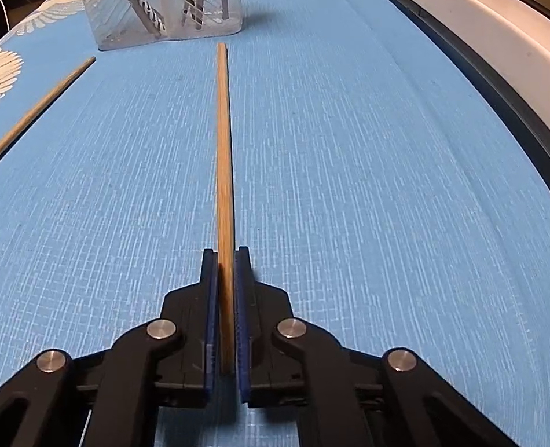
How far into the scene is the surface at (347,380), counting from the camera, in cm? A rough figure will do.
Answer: Approx. 7cm
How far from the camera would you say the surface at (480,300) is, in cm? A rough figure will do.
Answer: Approx. 12cm
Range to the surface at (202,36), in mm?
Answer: Approx. 275mm
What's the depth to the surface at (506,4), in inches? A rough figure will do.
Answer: Approx. 8in
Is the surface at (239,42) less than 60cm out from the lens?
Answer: Yes
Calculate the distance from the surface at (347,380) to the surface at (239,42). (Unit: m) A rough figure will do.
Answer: Approx. 0.27m
